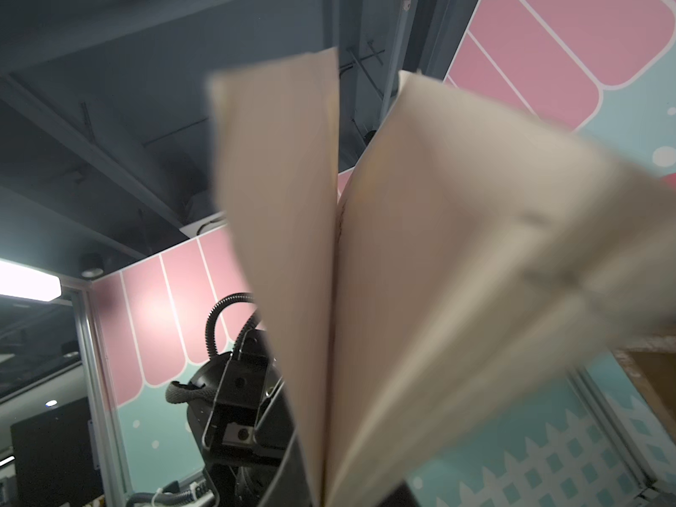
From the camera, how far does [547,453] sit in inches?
25.55

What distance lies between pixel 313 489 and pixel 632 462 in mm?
936

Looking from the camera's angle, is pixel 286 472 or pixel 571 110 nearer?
pixel 286 472

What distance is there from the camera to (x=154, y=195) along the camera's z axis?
2557 mm

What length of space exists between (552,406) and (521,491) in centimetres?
18.7

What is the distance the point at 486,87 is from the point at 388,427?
0.738 meters

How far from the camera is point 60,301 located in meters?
0.672

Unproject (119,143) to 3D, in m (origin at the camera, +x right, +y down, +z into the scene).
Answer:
(-1.788, -0.849, 2.309)

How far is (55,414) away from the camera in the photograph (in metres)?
0.716

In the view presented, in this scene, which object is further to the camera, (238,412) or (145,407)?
(145,407)

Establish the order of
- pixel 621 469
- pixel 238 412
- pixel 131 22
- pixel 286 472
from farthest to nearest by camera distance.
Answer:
1. pixel 131 22
2. pixel 621 469
3. pixel 238 412
4. pixel 286 472

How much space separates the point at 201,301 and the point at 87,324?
25.8cm

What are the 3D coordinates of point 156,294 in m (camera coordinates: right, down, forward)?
(-0.473, 0.099, 0.751)

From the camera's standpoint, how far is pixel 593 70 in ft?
1.394

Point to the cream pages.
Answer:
[426, 263]

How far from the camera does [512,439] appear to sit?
65.6 centimetres

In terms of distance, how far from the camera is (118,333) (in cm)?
72.1

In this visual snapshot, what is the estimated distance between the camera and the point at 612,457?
0.645 metres
